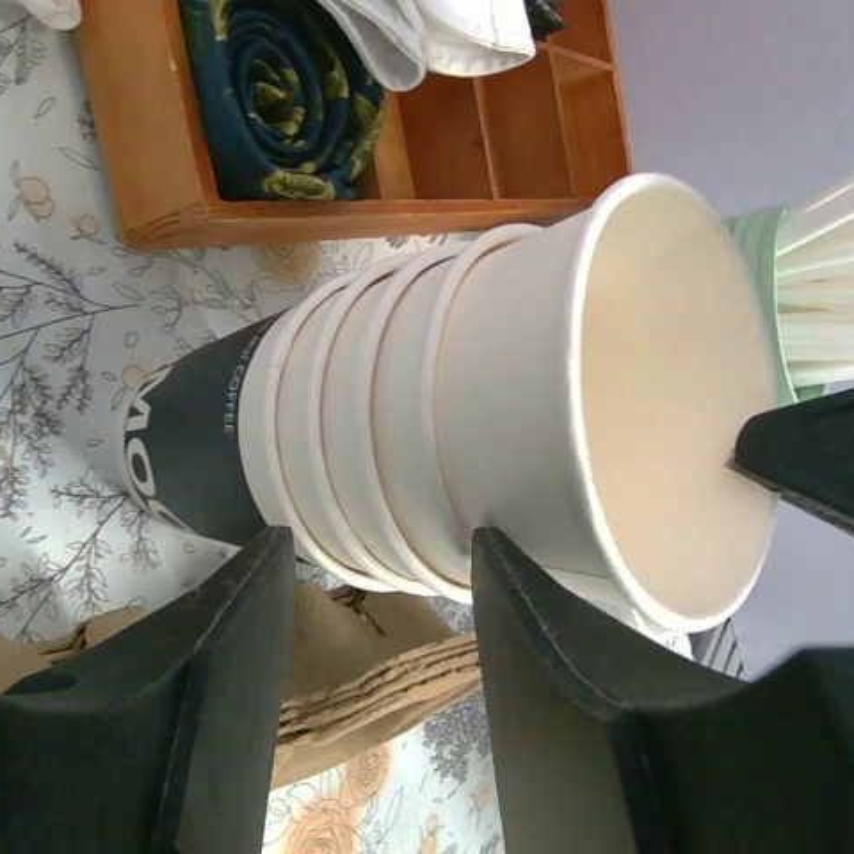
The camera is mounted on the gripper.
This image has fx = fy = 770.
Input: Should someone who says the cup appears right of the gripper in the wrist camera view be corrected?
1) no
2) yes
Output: 1
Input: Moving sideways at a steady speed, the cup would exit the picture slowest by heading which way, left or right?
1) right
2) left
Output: 2
